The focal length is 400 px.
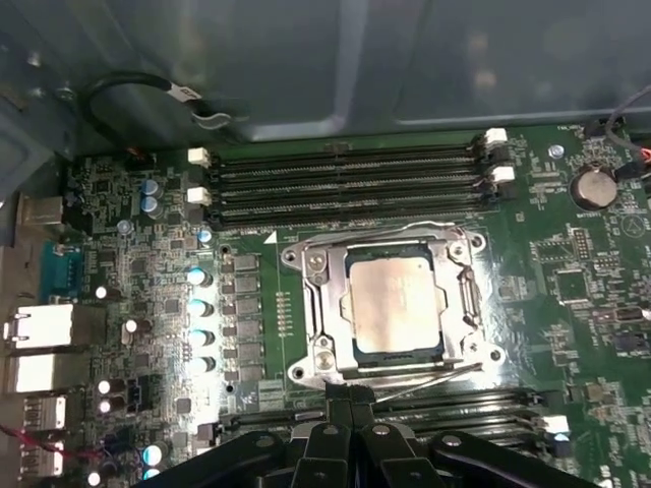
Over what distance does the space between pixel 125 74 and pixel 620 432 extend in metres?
0.269

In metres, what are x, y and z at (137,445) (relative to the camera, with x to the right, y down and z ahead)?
(-0.085, 0.090, 0.182)

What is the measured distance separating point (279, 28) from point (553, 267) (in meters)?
0.171

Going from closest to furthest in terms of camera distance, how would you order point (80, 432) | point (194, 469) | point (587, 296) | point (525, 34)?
point (194, 469) → point (525, 34) → point (80, 432) → point (587, 296)

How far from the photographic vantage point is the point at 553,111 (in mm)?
213

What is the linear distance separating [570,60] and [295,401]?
0.194m

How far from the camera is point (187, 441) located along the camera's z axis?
0.184 m

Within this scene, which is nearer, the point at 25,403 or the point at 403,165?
the point at 25,403

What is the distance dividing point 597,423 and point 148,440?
0.691 feet

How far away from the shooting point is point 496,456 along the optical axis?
0.099 meters

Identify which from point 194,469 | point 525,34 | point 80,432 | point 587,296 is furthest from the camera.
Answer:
point 587,296

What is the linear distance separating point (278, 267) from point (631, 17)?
17.6 centimetres

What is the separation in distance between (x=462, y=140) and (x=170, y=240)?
16.2 cm

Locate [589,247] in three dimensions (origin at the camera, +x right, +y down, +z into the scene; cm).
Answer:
(13.8, -0.1, 20.7)

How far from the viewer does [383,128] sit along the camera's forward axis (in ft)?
0.709

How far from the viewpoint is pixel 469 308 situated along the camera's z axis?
7.64 inches

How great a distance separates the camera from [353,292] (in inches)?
7.56

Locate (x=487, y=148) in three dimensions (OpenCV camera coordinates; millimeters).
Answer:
(84, -52, 205)

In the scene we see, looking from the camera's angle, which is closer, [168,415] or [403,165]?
[168,415]

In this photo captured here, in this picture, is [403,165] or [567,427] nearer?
[567,427]

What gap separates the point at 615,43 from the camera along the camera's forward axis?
0.535 ft

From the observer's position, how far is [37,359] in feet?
0.533

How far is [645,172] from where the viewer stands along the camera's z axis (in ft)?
0.673
